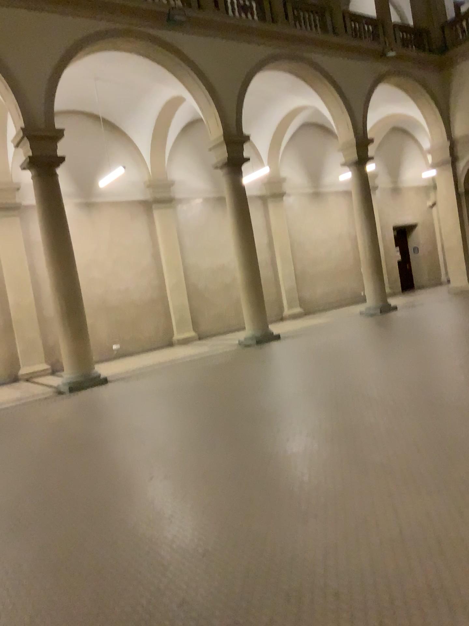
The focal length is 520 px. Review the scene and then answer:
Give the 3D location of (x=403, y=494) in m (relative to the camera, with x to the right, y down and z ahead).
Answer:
(1.06, 1.17, 3.25)

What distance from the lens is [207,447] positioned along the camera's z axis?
478cm

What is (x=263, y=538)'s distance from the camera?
9.68ft

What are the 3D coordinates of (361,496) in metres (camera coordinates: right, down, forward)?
(0.81, 1.21, 3.30)

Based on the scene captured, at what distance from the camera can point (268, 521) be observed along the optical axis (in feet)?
10.3

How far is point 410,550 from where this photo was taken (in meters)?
2.60

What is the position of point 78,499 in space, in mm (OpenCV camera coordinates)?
(-1195, 1482, 4004)

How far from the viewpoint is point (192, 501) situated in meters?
3.63

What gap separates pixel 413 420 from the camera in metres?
4.57

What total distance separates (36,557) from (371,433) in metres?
2.75

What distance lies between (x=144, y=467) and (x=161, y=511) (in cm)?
104

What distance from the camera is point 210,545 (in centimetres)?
296

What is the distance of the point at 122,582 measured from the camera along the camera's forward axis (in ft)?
8.90

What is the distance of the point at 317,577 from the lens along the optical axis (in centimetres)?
249
